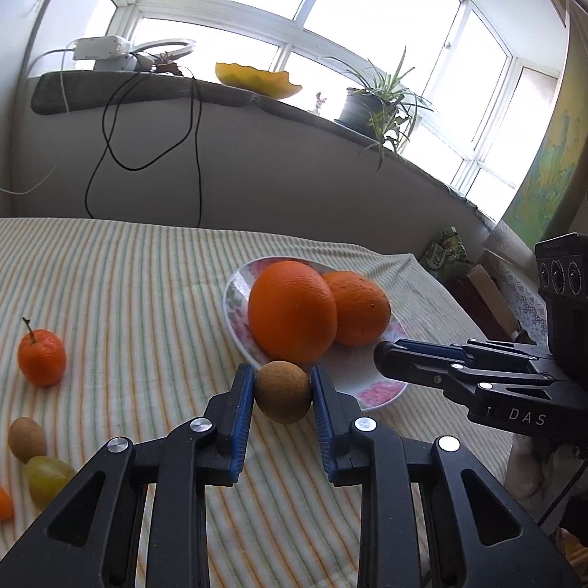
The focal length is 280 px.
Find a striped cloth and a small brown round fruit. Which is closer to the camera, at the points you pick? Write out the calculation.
Striped cloth: pixel (131, 296), depth: about 21.3 cm
Small brown round fruit: pixel (282, 391), depth: about 10.6 cm
Depths: 10.6 < 21.3
Closer to the camera: small brown round fruit
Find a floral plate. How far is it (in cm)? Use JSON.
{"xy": [355, 376], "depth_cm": 22.1}
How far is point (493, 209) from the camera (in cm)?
154.0
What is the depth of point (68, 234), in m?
0.23
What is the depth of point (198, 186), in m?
0.49
